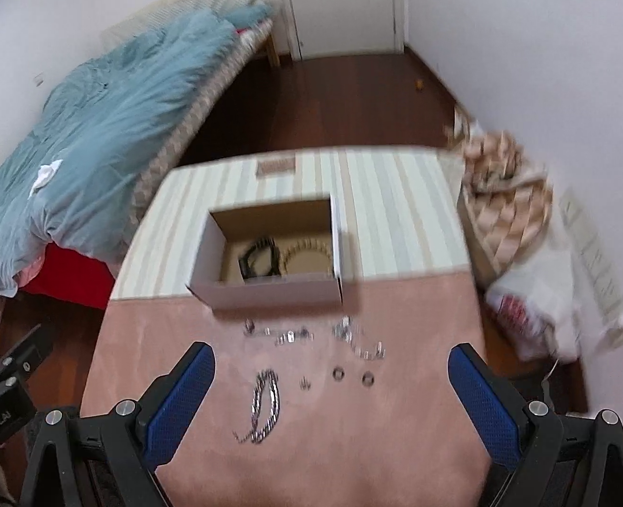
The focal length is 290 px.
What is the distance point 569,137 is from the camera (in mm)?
518

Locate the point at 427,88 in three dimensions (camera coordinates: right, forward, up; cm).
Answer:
(70.3, 151.8, 103.4)

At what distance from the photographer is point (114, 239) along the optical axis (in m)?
0.501

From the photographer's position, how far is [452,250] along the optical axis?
376mm

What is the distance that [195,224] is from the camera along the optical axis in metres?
0.482

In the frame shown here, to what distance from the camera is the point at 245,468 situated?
261 mm

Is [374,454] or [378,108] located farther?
[378,108]

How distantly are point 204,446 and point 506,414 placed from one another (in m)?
0.343

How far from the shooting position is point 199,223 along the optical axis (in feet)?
1.582

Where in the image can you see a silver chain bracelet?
(264,408)

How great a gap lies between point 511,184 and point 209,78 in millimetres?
1065

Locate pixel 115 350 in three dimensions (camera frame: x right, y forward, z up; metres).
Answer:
(-0.311, 0.368, -0.147)

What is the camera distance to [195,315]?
0.383 metres

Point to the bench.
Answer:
(381, 472)

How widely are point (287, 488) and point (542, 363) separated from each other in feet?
2.518

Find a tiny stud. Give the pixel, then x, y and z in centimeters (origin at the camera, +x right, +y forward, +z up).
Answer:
(305,383), at (-0.9, 31.1, -14.7)

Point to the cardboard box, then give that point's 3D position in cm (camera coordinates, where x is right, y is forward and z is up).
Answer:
(269,294), at (-4.9, 33.9, -4.7)

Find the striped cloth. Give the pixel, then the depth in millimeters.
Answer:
(381, 206), 438 millimeters

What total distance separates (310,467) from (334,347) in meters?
0.145

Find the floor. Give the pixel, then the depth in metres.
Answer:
(357, 96), 1.522 metres

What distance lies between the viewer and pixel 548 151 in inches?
25.02

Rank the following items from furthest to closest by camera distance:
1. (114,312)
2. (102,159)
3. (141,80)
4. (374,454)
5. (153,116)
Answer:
1. (141,80)
2. (153,116)
3. (102,159)
4. (114,312)
5. (374,454)

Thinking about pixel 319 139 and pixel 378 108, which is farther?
pixel 378 108
